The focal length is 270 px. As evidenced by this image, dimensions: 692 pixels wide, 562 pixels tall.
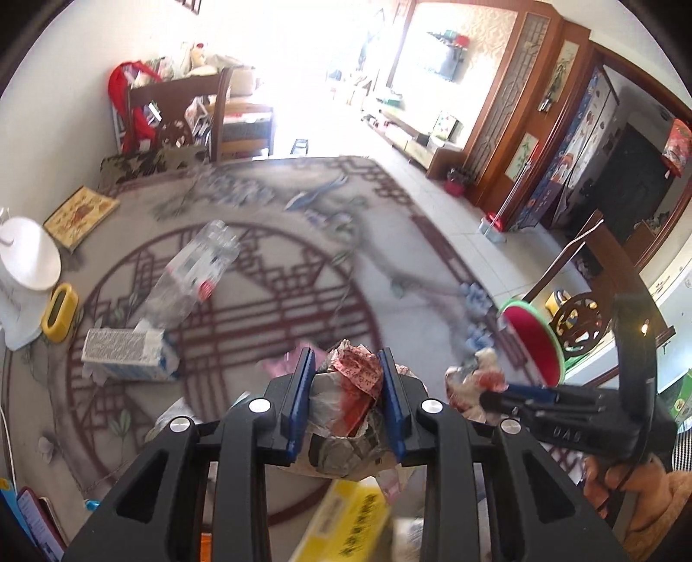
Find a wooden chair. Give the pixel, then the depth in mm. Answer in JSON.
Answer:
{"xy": [177, 113], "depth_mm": 619}

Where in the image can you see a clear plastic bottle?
(190, 273)

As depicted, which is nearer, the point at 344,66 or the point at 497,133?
the point at 497,133

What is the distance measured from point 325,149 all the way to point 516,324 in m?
2.445

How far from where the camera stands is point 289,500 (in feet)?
0.620

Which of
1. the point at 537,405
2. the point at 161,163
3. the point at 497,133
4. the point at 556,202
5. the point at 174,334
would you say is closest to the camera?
the point at 537,405

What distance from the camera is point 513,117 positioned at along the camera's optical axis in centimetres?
158.4

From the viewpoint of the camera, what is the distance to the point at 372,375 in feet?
0.339

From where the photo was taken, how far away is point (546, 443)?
0.338ft

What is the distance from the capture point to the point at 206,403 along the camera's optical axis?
0.753 ft

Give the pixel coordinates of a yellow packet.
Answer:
[346,523]

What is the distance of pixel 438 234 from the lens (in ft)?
1.622

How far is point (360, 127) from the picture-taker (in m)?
3.121

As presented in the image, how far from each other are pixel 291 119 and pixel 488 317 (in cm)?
344.4

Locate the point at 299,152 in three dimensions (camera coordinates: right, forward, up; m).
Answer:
(-0.423, 2.176, 1.272)

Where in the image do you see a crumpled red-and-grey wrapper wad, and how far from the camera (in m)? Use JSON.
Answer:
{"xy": [350, 402], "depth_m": 0.096}

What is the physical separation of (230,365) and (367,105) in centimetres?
397.8

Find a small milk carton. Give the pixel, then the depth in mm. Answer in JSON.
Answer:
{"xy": [126, 352], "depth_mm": 186}

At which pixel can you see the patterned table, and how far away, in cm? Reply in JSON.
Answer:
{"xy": [268, 277], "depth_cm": 34.5}

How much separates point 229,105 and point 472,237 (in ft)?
6.951

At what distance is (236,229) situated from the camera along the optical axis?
388 mm

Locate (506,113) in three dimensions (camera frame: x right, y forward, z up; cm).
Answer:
(143.3, 165.1, 158.4)

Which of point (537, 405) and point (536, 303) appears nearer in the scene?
point (537, 405)
